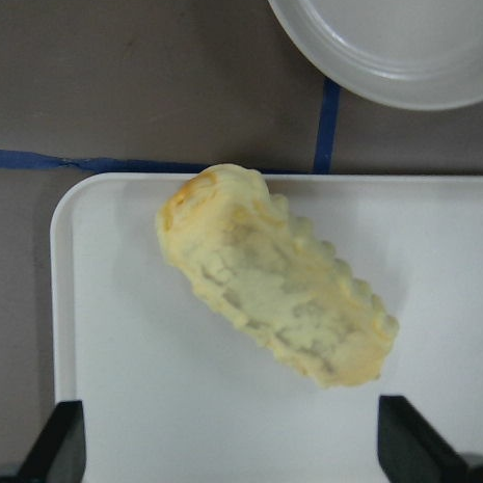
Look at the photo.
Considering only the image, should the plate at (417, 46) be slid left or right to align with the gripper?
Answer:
Left
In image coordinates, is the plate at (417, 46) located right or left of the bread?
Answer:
Right
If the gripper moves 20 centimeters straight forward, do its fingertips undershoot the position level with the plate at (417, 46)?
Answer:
No
